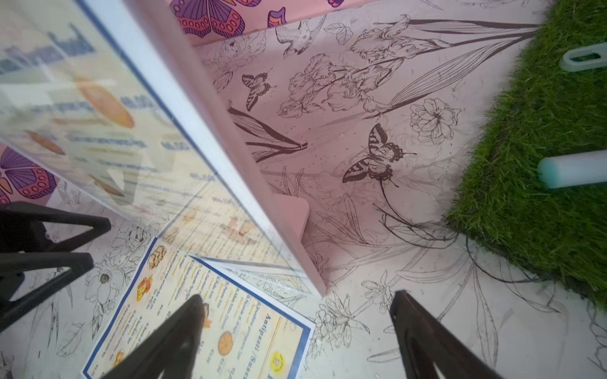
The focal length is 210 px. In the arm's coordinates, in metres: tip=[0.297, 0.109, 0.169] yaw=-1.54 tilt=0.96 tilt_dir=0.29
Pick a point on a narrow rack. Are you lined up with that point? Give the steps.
Narrow rack: pixel (249, 183)
Where the gripper would land, going straight down: (349, 301)
Gap right in the picture ≈ -0.010 m
Gap up in the picture ≈ 0.043 m
Picture right, in the arm's axes = (cos(yaw), sin(yaw)) = (cos(-1.54), sin(-1.54)) = (0.031, -1.000)
Picture up, in the arm's axes = (-sin(yaw), cos(yaw)) = (1.000, 0.031)
Move = gap right × picture right + gap up × picture up = -0.010 × (0.031, -1.000) + 0.043 × (1.000, 0.031) = (0.043, 0.011) m
Goal = tip + move = (0.297, 0.109) + (0.043, 0.011) = (0.340, 0.120) m
Length of the move = √(0.043² + 0.011²) = 0.044 m
Lined up (within 0.02 m)? 0.044 ≥ 0.02, so no
